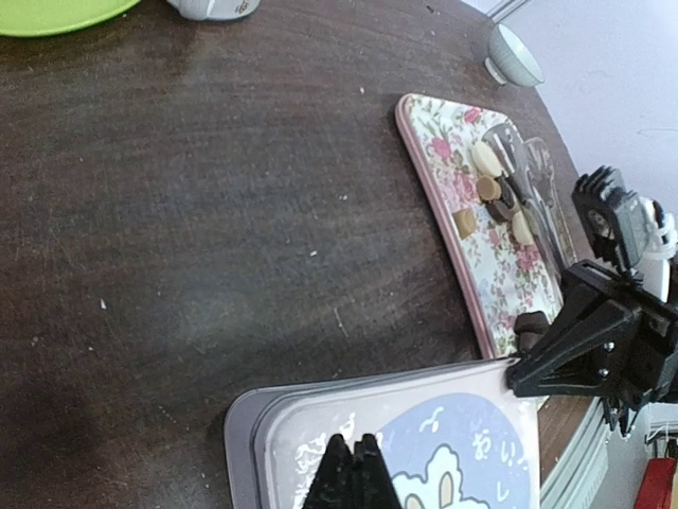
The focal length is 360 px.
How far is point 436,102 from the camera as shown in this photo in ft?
0.992

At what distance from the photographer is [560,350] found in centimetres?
17.4

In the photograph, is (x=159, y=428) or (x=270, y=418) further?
(x=159, y=428)

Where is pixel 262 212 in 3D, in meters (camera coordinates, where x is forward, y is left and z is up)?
(0.199, 0.049, 0.030)

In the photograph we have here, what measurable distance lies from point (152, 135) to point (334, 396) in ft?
0.550

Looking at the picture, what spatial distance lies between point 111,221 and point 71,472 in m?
0.123

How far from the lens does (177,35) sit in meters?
0.195

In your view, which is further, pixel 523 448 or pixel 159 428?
pixel 523 448

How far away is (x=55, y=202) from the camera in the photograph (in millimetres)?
135

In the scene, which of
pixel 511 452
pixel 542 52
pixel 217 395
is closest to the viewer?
pixel 217 395

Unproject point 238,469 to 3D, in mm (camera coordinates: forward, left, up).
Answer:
(130, 46, -86)

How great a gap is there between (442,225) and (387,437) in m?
0.173

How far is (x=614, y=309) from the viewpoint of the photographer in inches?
6.52

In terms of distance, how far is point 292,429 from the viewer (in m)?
0.117

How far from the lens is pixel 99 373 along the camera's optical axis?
0.130 meters

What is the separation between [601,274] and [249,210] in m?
0.232

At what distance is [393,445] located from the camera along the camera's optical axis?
5.52 inches

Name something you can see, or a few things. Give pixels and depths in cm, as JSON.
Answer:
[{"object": "pink floral tray", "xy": [429, 159], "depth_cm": 29.0}, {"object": "chocolate", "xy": [489, 190], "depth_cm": 30.8}]
